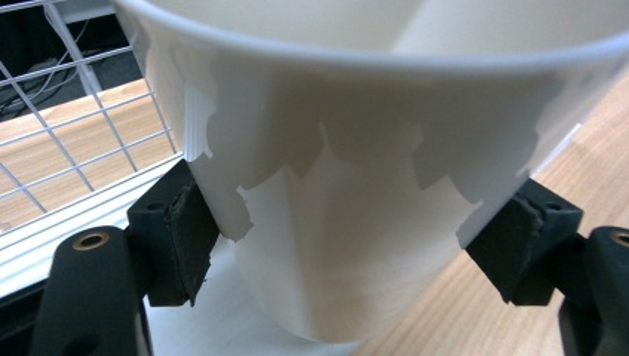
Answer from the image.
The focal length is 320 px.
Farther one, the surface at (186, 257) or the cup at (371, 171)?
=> surface at (186, 257)
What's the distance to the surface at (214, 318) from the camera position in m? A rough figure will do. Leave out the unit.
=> 0.13
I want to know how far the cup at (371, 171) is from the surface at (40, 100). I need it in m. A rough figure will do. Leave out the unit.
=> 1.84
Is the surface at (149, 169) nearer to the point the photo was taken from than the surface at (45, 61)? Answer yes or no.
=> Yes
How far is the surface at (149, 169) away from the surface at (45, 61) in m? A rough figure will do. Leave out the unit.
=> 1.96
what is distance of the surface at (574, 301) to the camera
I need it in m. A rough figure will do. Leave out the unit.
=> 0.07
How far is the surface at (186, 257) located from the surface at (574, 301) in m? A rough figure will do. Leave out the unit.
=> 0.09
